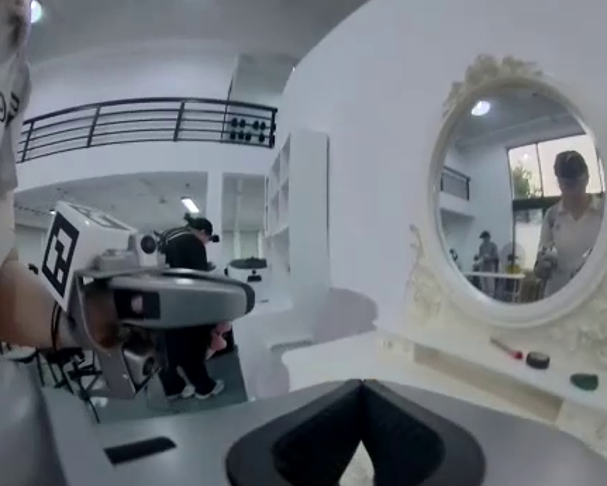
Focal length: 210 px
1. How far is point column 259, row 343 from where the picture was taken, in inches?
47.7 in
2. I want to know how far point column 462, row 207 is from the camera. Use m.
0.491 m
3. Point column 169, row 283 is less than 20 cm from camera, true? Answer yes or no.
yes
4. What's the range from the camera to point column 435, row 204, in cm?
56.3 cm
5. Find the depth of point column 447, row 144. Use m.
0.516 m
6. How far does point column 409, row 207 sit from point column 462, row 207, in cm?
19.5 cm
